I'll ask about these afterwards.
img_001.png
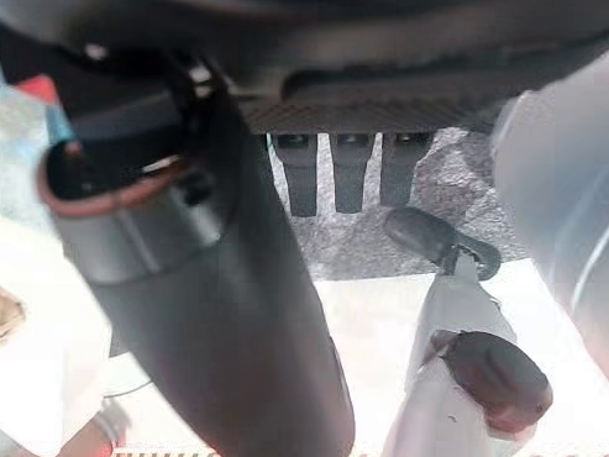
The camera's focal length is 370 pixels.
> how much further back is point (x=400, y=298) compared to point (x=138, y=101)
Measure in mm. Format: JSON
{"estimate_mm": 645}
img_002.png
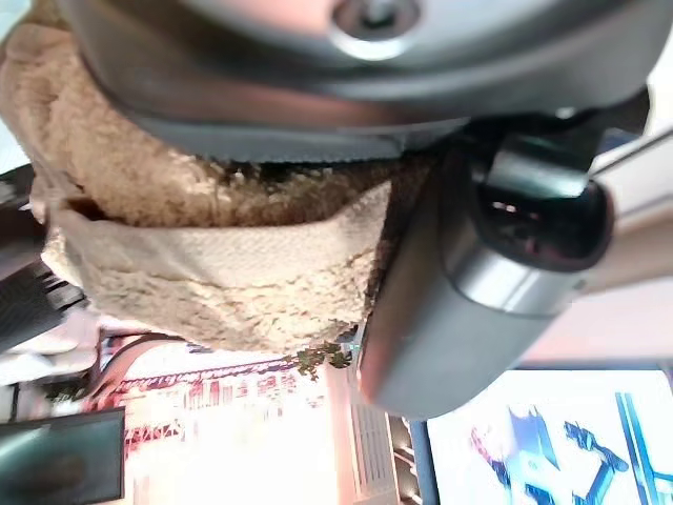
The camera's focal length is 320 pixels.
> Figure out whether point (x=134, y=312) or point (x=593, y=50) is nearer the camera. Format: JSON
{"estimate": "point (x=593, y=50)"}
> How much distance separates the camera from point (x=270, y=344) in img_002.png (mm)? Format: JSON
{"estimate_mm": 99}
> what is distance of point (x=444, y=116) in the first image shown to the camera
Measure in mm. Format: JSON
{"estimate_mm": 72}
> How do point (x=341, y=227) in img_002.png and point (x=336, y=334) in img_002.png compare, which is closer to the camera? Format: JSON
{"estimate": "point (x=341, y=227) in img_002.png"}
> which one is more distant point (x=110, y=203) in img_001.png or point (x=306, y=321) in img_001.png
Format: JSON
{"estimate": "point (x=306, y=321) in img_001.png"}
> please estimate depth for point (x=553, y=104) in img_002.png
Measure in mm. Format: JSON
{"estimate_mm": 54}
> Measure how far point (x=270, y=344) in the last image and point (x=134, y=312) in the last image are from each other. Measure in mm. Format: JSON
{"estimate_mm": 40}
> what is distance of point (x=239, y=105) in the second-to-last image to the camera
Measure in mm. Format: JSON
{"estimate_mm": 72}
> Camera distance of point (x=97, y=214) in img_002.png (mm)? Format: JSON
{"estimate_mm": 78}
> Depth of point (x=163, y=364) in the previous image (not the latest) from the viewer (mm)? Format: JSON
{"estimate_mm": 77}
